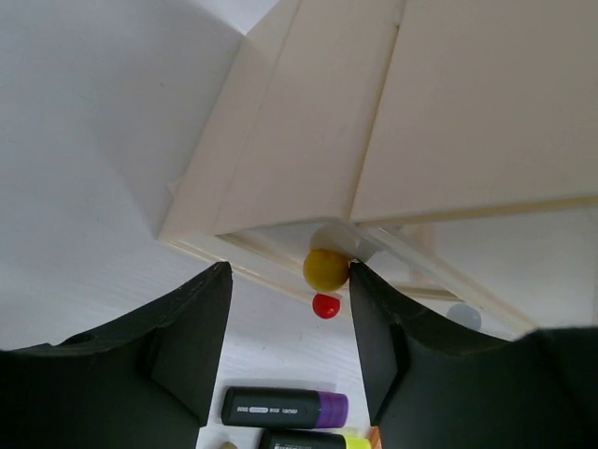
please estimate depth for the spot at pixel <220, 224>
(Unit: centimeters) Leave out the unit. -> 15.3
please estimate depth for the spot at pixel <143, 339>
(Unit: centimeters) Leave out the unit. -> 7.3
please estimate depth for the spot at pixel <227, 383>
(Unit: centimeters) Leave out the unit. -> 24.5
